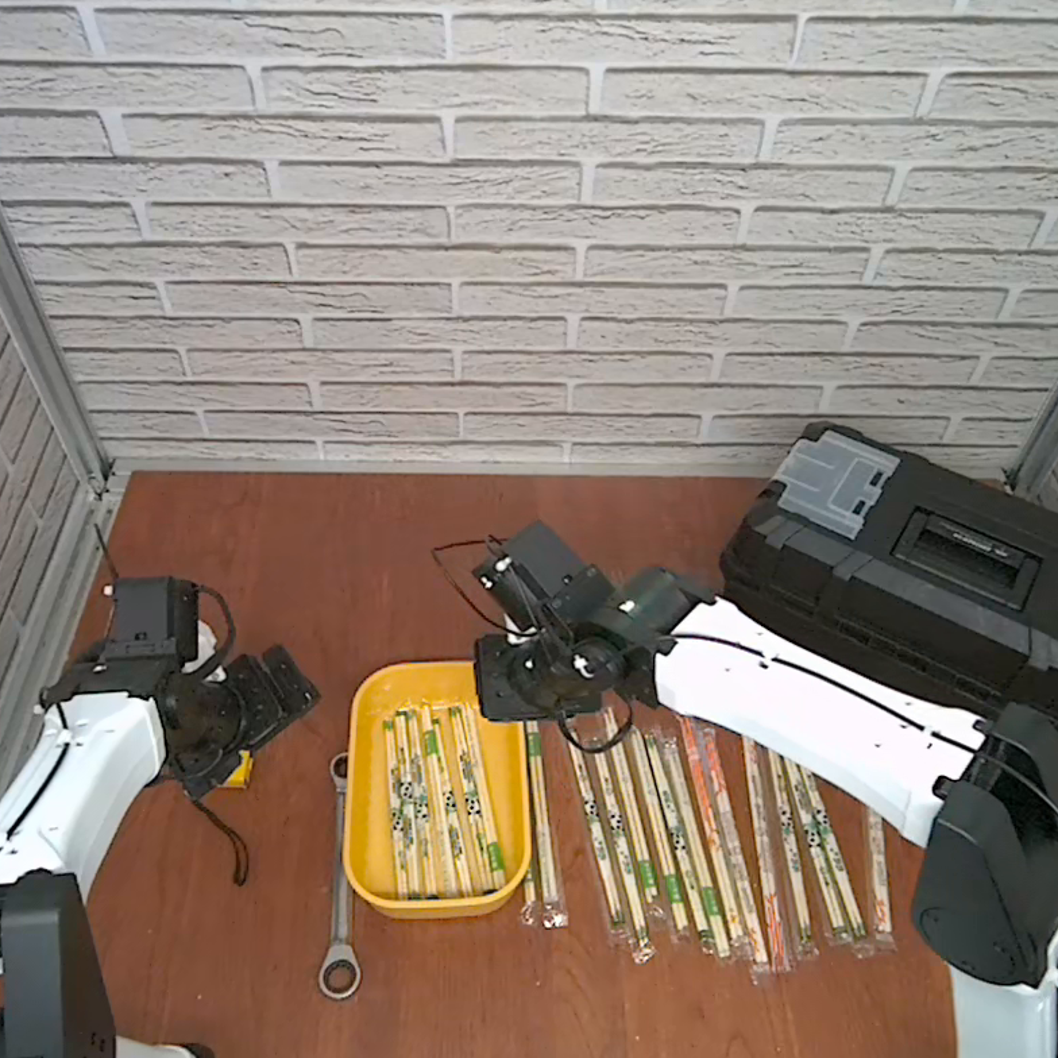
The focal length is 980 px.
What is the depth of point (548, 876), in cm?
90.1
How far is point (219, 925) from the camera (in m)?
0.878
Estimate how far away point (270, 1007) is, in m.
0.836
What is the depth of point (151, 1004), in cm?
83.2
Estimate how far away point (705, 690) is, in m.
0.574
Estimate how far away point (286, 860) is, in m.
0.918
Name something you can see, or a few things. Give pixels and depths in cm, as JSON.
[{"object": "black plastic toolbox", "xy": [977, 589], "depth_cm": 89.8}]
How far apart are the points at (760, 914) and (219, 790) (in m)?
0.491
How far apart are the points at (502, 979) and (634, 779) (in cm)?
22.9
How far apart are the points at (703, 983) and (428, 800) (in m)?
0.298
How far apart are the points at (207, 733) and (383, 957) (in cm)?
27.0
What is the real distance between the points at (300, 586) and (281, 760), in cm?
22.2
